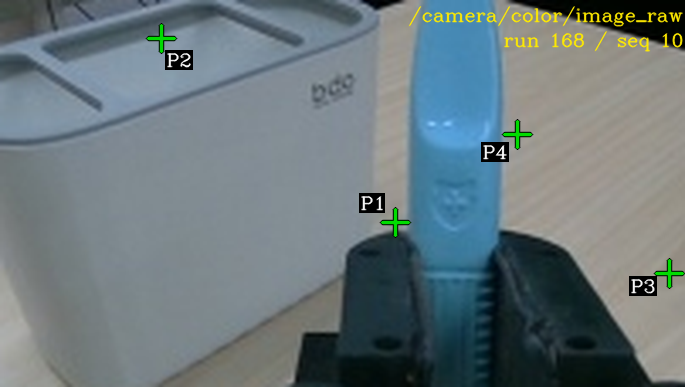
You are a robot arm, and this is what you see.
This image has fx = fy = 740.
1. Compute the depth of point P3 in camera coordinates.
12.7 in
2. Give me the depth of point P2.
11.7 in
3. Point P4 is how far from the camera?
17.0 in
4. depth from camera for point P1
14.2 in
